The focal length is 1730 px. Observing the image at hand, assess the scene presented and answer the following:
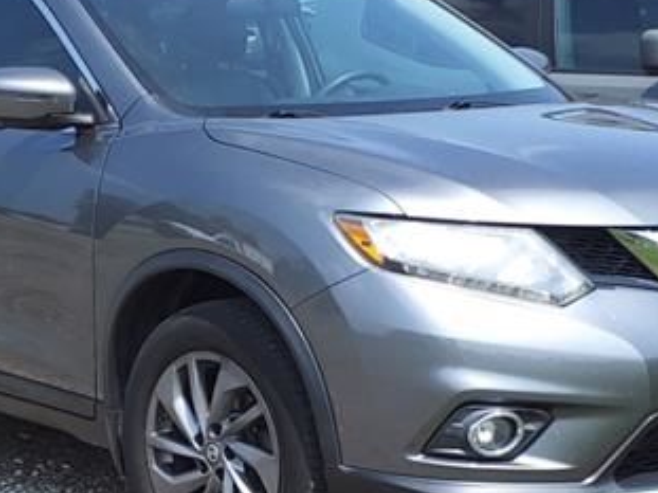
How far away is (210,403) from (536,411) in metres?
0.89

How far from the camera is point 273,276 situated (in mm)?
4283

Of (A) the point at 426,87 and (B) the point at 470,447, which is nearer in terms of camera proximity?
(B) the point at 470,447

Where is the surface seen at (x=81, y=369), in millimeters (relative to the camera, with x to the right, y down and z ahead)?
(-709, 351, 4935)

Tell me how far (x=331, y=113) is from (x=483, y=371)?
116 cm

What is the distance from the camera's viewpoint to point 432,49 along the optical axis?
221 inches

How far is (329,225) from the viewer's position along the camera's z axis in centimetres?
421

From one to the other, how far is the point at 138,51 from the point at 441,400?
1.60 metres

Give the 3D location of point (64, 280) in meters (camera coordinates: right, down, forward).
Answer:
(-0.76, 0.10, 4.93)

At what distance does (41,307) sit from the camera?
505 centimetres

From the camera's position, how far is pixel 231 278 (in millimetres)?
4392

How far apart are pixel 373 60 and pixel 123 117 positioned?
91 centimetres

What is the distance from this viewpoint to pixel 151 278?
4653 millimetres

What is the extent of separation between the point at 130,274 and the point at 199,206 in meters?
0.33

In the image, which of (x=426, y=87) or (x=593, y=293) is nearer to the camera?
(x=593, y=293)

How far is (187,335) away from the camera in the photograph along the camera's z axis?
4507 millimetres

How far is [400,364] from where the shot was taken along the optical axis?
13.3 feet

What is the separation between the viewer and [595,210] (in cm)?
416

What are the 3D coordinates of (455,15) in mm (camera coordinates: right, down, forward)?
(438, -797, 6050)

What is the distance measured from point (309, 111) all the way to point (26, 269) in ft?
3.15
